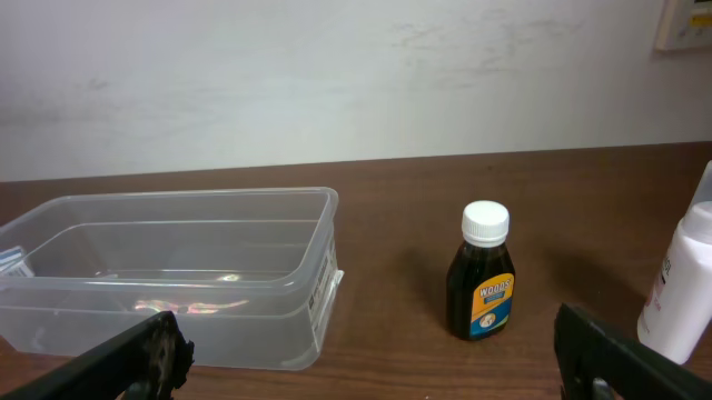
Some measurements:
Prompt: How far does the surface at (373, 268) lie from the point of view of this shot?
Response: It's 38.2 cm away.

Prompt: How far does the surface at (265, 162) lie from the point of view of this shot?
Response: It's 66.2 cm away.

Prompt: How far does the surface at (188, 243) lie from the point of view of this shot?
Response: It's 38.9 cm away.

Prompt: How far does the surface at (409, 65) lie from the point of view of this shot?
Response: It's 55.0 cm away.

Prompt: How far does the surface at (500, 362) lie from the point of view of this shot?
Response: It's 27.0 cm away.

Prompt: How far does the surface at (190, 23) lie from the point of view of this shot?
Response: It's 55.9 cm away.

